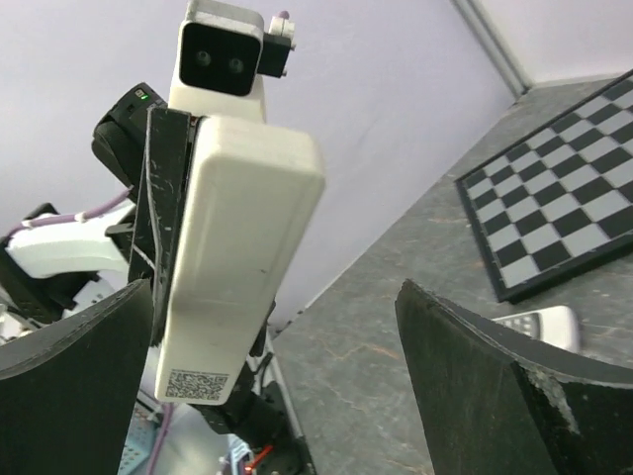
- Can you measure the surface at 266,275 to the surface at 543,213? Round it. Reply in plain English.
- Estimated: 51 centimetres.
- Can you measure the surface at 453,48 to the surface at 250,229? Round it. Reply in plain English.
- Estimated: 88 centimetres.
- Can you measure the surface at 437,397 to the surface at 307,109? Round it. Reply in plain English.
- Estimated: 77 centimetres.
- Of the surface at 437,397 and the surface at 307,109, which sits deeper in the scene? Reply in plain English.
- The farther one is the surface at 307,109.
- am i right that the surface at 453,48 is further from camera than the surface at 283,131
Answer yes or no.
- yes
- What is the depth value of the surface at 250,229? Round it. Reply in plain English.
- I'd estimate 12 centimetres.
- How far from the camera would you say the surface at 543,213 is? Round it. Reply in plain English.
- Approximately 55 centimetres.
